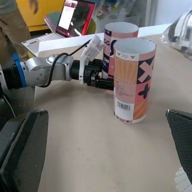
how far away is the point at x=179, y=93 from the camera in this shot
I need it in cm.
roughly 41.8 cm
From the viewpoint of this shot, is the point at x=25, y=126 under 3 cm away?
no
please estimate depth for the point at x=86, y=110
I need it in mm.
roughly 376 mm
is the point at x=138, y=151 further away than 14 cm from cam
yes
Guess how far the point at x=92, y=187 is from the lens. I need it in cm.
roughly 24.8 cm
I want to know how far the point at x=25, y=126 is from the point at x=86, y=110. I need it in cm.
roughly 30.6 cm
